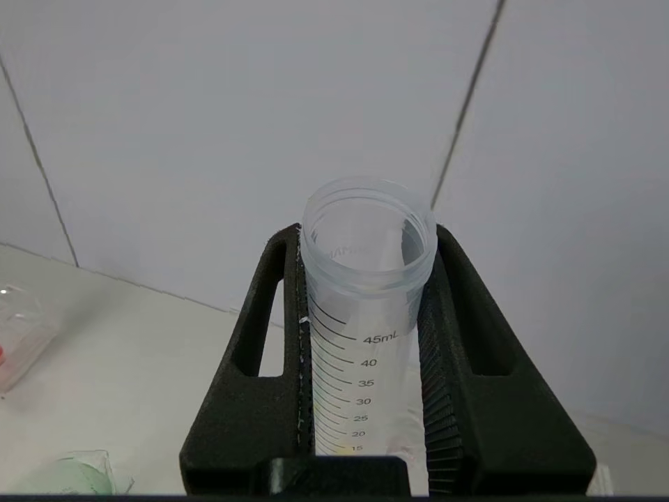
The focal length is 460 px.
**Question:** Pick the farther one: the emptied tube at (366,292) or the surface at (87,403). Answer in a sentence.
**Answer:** The surface at (87,403), it's more distant.

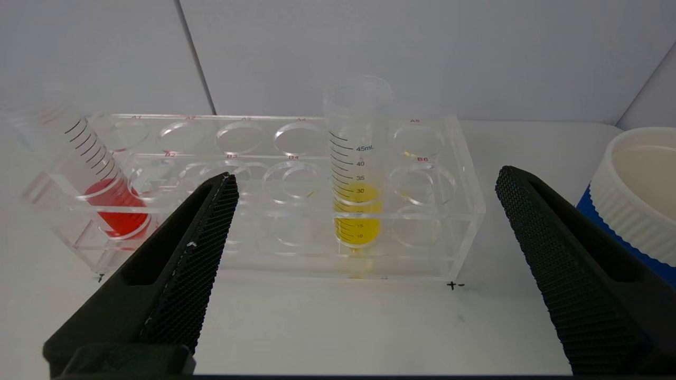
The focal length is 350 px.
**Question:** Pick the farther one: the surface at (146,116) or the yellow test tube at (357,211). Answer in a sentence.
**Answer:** The surface at (146,116), it's more distant.

